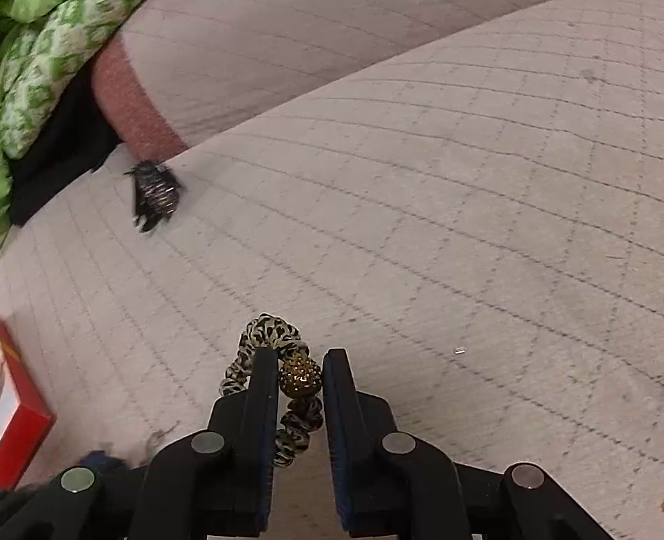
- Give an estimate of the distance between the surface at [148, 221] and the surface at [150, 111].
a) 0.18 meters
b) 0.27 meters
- a) 0.18 meters
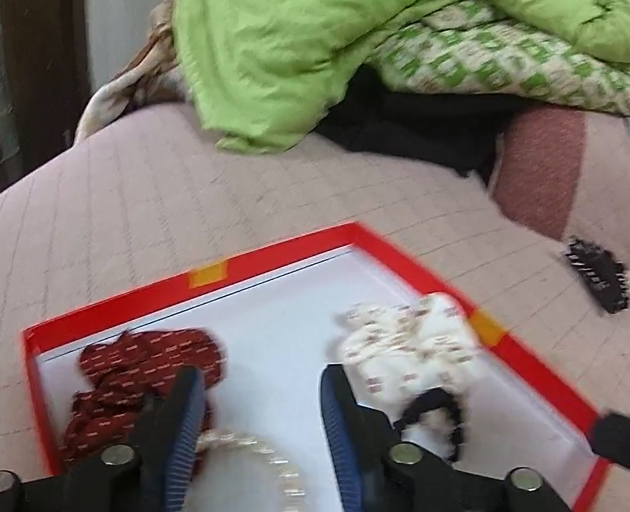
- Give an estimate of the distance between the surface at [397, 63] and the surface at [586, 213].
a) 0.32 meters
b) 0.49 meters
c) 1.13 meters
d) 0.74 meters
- a) 0.32 meters
